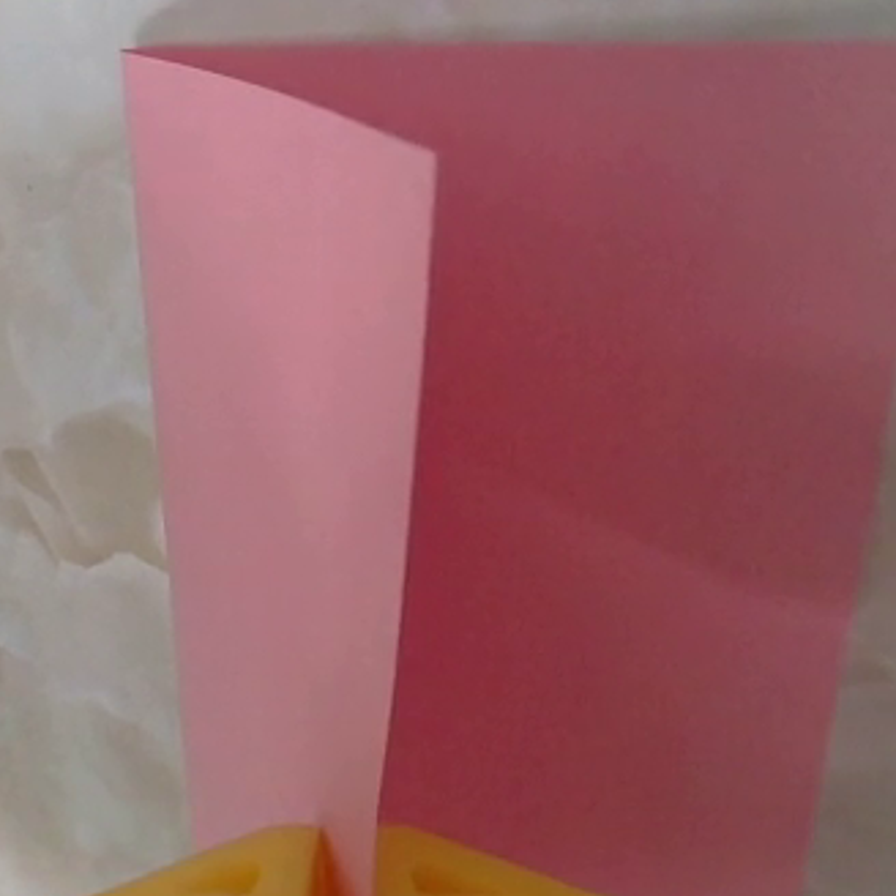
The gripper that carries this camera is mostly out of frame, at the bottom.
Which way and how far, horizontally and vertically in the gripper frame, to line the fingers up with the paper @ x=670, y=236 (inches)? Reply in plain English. To center the paper @ x=670, y=236 on the tool axis, the gripper moves 1.2 in to the right and 1.9 in up.
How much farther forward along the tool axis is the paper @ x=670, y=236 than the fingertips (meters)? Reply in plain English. The approach depth from the fingertips to the paper @ x=670, y=236 is about 0.033 m.
